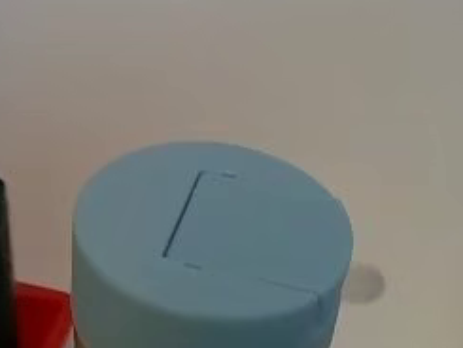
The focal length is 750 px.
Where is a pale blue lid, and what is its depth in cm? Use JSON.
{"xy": [212, 250], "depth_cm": 11.4}
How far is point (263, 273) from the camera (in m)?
0.11
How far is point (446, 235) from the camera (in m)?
0.44
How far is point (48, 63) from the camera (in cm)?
48.4
